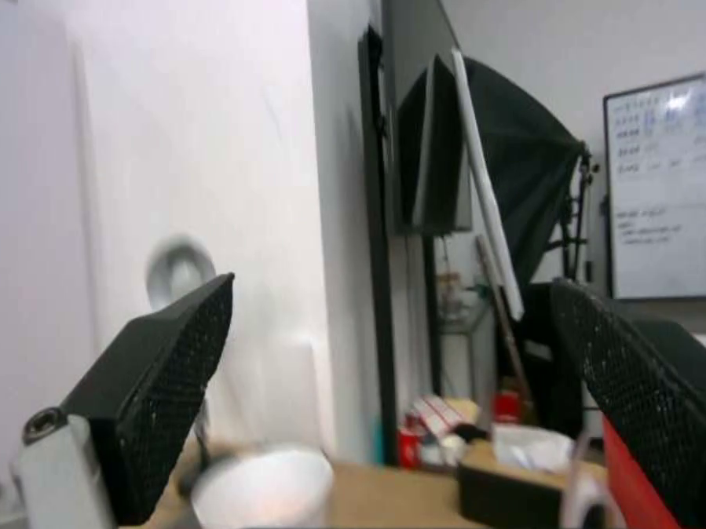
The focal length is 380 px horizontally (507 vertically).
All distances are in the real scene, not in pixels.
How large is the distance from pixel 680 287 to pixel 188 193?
237.4cm

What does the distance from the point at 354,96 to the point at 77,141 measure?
863mm

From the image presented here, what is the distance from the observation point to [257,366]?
1.006 m

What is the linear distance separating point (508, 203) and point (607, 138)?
4.243 ft

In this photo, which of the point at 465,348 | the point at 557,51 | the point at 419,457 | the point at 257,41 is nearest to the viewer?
the point at 257,41

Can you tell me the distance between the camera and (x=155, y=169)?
3.644ft

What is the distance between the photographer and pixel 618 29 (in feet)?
6.989

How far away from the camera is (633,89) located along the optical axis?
1973mm

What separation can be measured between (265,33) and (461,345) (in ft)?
4.458

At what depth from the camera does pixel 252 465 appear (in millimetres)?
726

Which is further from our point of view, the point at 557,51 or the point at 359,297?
the point at 557,51

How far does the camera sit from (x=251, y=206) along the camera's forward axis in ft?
3.167

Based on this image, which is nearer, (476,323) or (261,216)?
(261,216)

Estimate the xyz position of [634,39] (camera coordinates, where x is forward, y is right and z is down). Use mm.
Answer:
(2098, 1583, -953)

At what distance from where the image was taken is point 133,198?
1.165m

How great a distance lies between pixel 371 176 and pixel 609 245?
181.3 centimetres

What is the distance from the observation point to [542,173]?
1205 mm

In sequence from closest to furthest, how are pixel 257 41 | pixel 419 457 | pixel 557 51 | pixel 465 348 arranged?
pixel 257 41 → pixel 419 457 → pixel 465 348 → pixel 557 51

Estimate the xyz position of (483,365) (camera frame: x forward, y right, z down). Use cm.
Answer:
(212.0, 73.2, 42.8)

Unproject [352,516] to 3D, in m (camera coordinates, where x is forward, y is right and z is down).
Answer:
(0.712, -0.002, 0.359)

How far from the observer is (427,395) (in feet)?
4.700

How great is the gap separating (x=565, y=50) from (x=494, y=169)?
5.109ft

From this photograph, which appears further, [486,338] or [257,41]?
[486,338]
